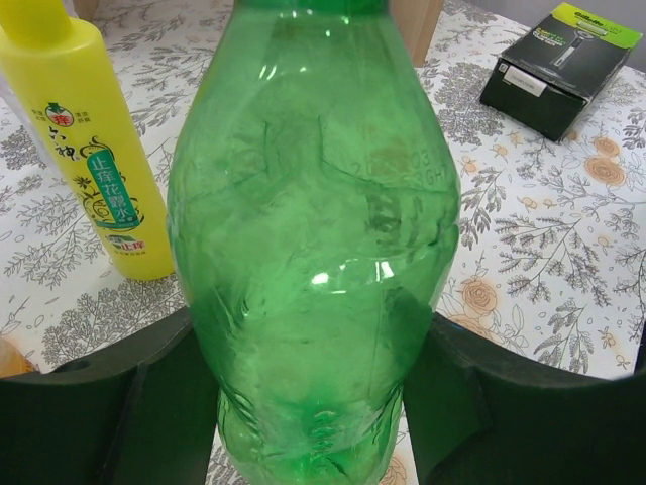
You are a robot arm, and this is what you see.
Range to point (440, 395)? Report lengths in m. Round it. I'd estimate 0.09 m.
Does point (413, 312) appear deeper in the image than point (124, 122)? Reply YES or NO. NO
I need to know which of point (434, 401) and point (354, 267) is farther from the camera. Point (434, 401), I'd say.
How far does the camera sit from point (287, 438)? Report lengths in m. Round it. Depth: 0.09 m.
